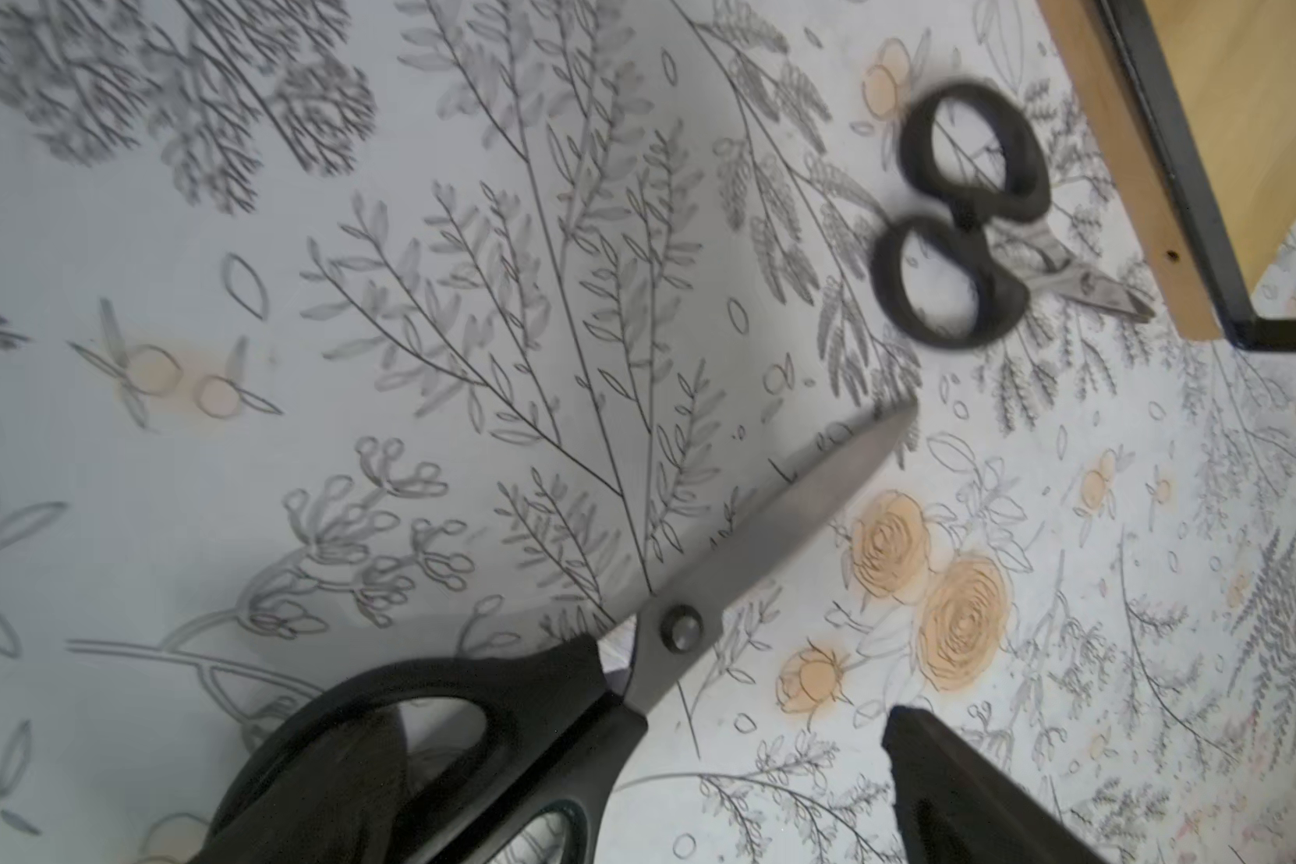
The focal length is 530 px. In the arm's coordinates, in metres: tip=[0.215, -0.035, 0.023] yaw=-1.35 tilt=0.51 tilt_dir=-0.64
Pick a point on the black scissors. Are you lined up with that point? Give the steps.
Black scissors: pixel (1016, 203)
Going straight down, the gripper lands at: (602, 683)
Gap right in the image ≈ 0.116 m
Gap up in the image ≈ 0.099 m
Image right, in the arm's axes = (cos(yaw), sin(yaw)) = (cos(-1.35), sin(-1.35)) = (0.219, -0.976)
Image up, in the arm's axes = (-sin(yaw), cos(yaw)) = (0.976, 0.219)
Move = gap right × image right + gap up × image up = 0.116 × (0.219, -0.976) + 0.099 × (0.976, 0.219) = (0.122, -0.092) m
Target = tip + move = (0.215, -0.035) + (0.122, -0.092) = (0.337, -0.127) m
Distance to move = √(0.122² + (-0.092)²) = 0.153 m
Lined up (within 0.02 m)? 0.153 ≥ 0.02, so no
